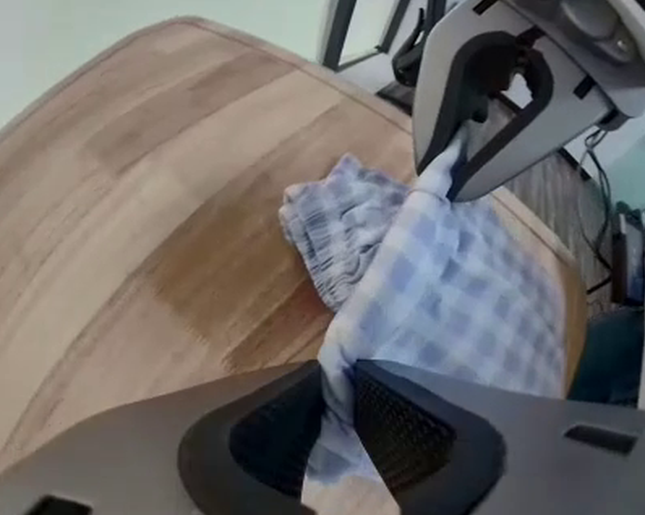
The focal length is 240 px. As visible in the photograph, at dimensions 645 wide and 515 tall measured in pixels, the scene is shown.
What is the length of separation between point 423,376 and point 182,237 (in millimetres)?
169

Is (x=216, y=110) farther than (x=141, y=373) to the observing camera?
Yes

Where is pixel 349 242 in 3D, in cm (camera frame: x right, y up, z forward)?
(1.5, 0.9, 13.6)

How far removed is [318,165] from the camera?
20.7cm

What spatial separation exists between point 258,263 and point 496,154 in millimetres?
160

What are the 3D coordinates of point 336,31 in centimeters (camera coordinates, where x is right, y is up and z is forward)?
(6.0, 125.2, 104.7)

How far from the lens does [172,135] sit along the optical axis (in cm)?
18.5

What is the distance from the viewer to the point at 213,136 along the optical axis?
19.3 cm

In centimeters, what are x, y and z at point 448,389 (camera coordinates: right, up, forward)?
(3.9, -4.2, 6.7)

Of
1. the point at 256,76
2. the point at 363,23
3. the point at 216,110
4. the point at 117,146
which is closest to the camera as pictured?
the point at 117,146

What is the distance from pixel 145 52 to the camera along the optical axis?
0.228m

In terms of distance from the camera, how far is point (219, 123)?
0.201 meters

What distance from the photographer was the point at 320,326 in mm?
161

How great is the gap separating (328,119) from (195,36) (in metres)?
0.268

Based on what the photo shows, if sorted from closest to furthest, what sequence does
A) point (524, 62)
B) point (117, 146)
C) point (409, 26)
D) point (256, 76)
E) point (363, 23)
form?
point (524, 62)
point (117, 146)
point (256, 76)
point (363, 23)
point (409, 26)

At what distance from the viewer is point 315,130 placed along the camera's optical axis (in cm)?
22.6

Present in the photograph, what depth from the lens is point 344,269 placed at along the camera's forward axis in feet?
0.440

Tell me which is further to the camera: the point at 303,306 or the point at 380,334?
the point at 303,306

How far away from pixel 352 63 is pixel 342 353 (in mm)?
2041

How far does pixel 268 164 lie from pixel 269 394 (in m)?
0.175

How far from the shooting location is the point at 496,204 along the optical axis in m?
0.247

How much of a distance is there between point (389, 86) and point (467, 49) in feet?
6.053

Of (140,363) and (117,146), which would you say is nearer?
(140,363)
